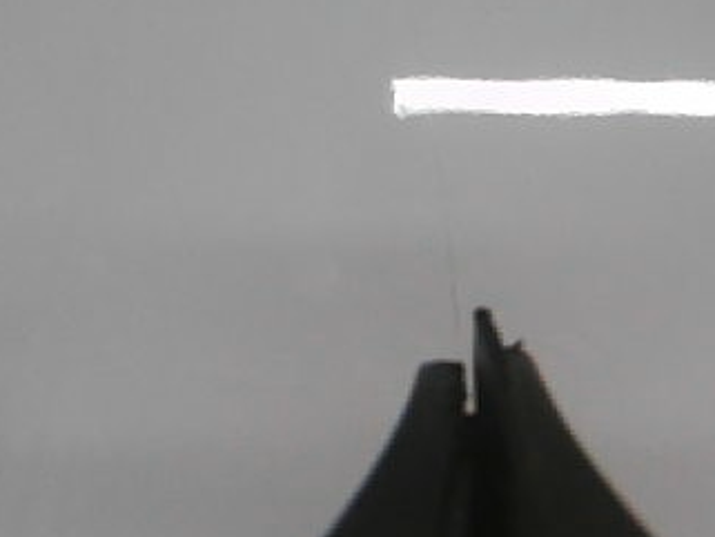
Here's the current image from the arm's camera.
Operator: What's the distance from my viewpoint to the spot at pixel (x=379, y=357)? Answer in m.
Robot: about 0.315 metres
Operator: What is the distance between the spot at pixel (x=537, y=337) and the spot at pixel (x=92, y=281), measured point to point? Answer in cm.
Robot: about 12.9 centimetres
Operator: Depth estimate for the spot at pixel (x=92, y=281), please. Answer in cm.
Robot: about 32.9 centimetres
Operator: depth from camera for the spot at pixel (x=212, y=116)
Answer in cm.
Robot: about 32.5 centimetres
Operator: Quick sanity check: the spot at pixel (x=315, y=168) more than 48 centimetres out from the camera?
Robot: no
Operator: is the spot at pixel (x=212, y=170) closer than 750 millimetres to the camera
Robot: yes
